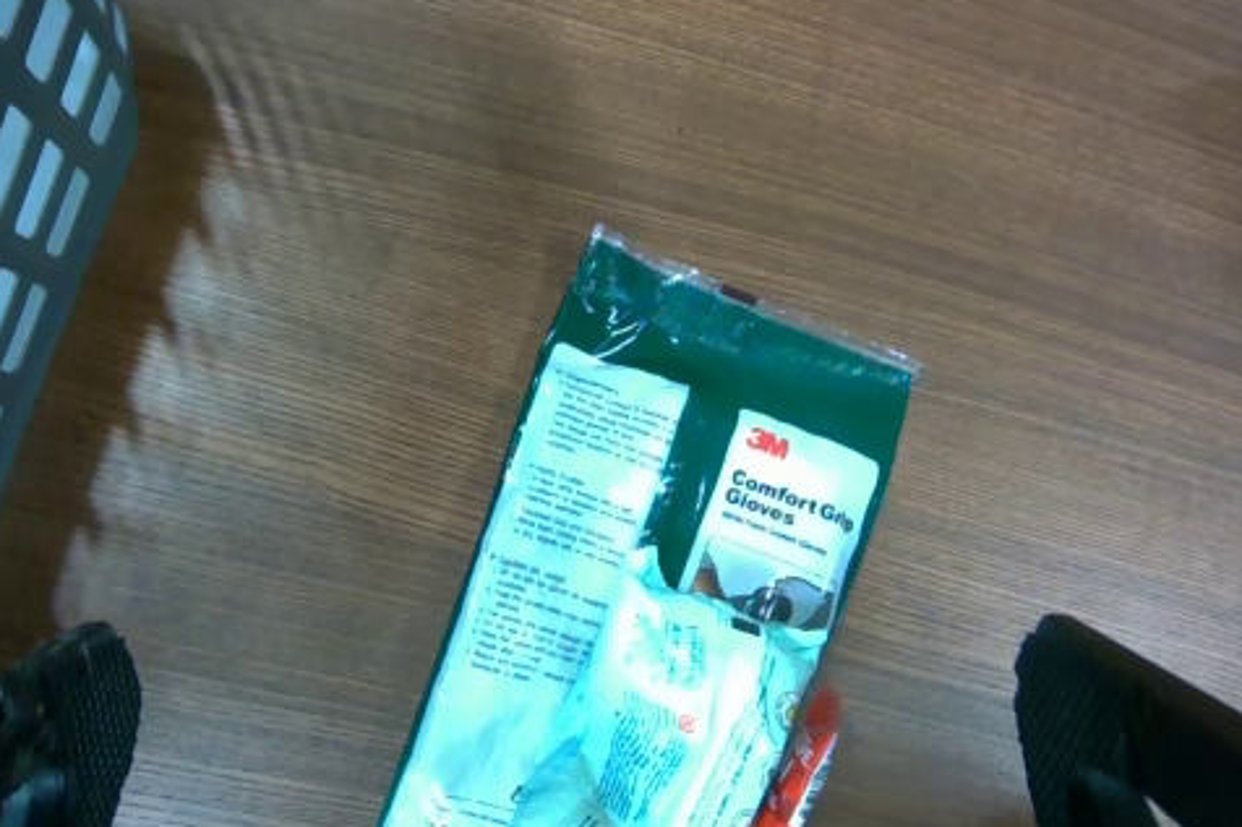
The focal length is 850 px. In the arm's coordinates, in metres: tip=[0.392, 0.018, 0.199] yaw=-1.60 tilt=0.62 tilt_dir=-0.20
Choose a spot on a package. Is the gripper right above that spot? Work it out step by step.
Package: pixel (700, 450)
Spot straight below the gripper: (503, 552)
Error right in the picture ≈ 0.069 m
Error up in the picture ≈ 0.036 m
Picture right, in the arm's axes = (cos(yaw), sin(yaw)) = (cos(-1.60), sin(-1.60)) = (-0.029, -1.000)
Picture up, in the arm's axes = (-sin(yaw), cos(yaw)) = (1.000, -0.029)
Move = error right · picture right + error up · picture up = 0.069 · (-0.029, -1.000) + 0.036 · (1.000, -0.029) = (0.034, -0.070) m
Target = tip + move = (0.392, 0.018) + (0.034, -0.070) = (0.426, -0.052) m
Length of the move = √(0.034² + (-0.070)²) = 0.078 m
Lined up (within 0.02 m)? 0.078 ≥ 0.02, so no
